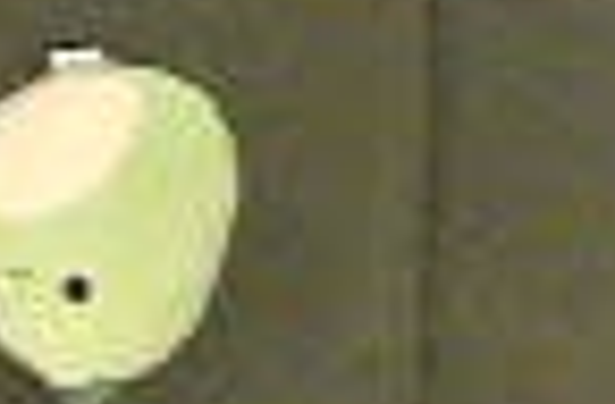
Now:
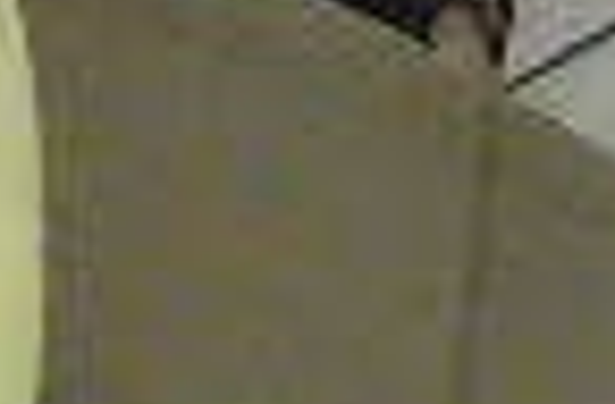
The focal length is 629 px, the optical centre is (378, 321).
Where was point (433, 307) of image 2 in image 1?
[380, 156]
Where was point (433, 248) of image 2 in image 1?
[372, 76]
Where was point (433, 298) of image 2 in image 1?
[379, 145]
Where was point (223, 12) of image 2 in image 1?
out of view
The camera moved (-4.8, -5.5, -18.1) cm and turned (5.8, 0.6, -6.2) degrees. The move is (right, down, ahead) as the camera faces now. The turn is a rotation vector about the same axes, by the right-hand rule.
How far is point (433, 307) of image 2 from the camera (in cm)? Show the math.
Match in image 1: (380, 156)
Lens distortion: small
Corrected for the turn = (380, 156) rotated by (-5.8, -0.6, 6.2) degrees = (387, 223)
Shift in y = 223 - 307 = -84 px
Pixels from centre = 223 - 321 = -98 px
Depth = (focal length * move down - pixels from centre * move ahead) / shift = (629 * (-5.5) - (-98) * (-18.1)) / (-84) = (-3459.5 - 1773.8) / (-84) = -5233.3 / (-84) = 62.3 cm
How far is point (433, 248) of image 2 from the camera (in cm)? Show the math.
Match in image 1: (372, 76)
Lens distortion: too large to triangulate
Depth ≈ 62.1 cm
